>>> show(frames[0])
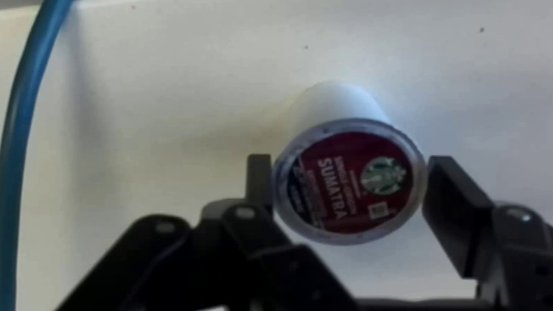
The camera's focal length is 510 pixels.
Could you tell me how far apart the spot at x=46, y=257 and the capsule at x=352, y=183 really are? 162 mm
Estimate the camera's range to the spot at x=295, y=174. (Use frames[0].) 169 mm
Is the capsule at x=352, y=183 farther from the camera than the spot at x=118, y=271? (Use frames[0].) yes
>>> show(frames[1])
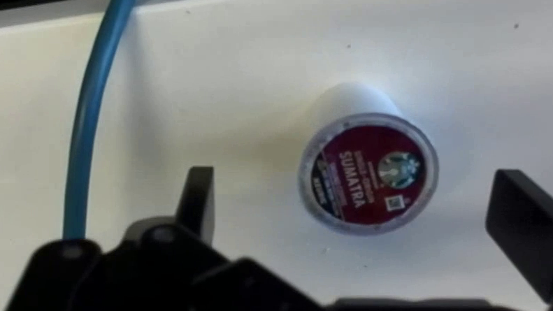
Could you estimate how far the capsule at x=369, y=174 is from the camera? 184 mm
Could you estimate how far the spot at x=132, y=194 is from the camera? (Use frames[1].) 246 mm
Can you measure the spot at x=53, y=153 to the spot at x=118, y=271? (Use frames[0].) 136 mm
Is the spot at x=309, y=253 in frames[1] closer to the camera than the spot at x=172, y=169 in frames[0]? no
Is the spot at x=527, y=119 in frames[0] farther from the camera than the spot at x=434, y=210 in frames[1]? no
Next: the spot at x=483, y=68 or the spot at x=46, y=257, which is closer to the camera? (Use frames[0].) the spot at x=483, y=68
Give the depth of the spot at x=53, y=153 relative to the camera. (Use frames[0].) 217 mm
